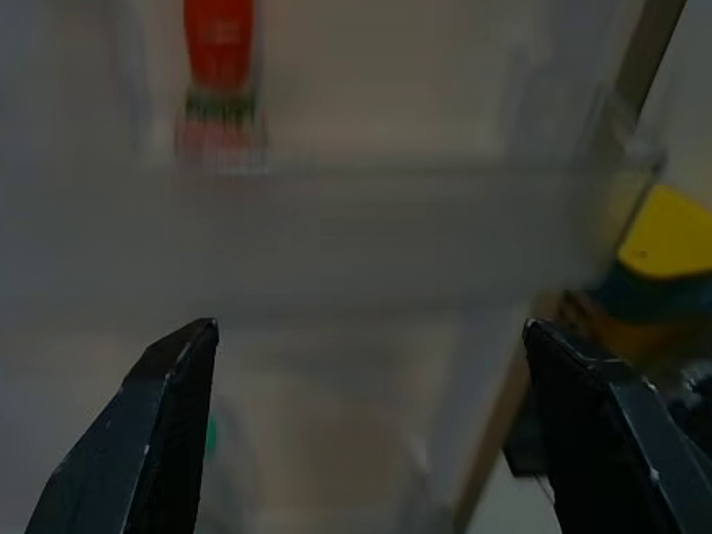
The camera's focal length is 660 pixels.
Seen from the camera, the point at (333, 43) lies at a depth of 285mm.
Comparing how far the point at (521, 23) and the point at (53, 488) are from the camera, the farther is the point at (521, 23).
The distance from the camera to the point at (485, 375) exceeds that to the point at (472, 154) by 84mm.
